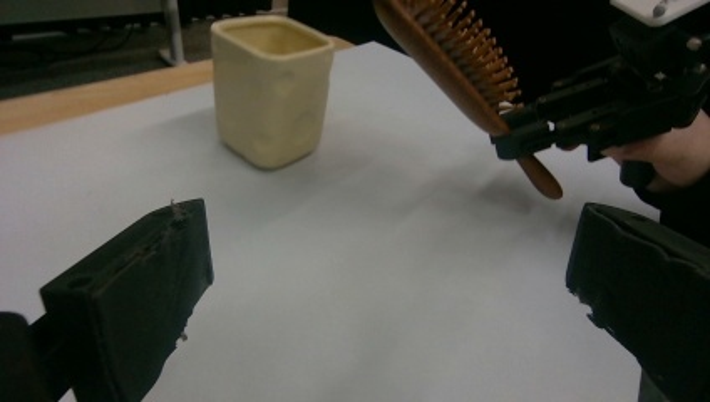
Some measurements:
Q: Which is closer to the camera if you compare the brush @ (456, 57) and pixel (174, 113)?
A: The brush @ (456, 57) is nearer the lens.
Q: Figure out whether pixel (241, 247) or pixel (648, 191) is nearer the camera.
A: I'd say pixel (241, 247).
Q: Estimate depth: the cup @ (270, 87). Round it.
A: Roughly 28 cm from the viewpoint.
Q: What's the distance to pixel (653, 330) from the camera position? Round it.
A: Approximately 7 cm.
Q: How far is pixel (702, 175) from where the picture was taken? Round it.
A: Approximately 28 cm.
Q: In the actual world, pixel (116, 54) is how far from the cup @ (270, 87)? Round it.
A: About 186 cm, straight-line.
Q: Which has the larger distance to the camera, pixel (102, 106) or pixel (116, 54)?
A: Pixel (116, 54) is more distant.
Q: I'm wondering how far pixel (174, 113) is from the brush @ (456, 57). Round it.
A: ~29 cm
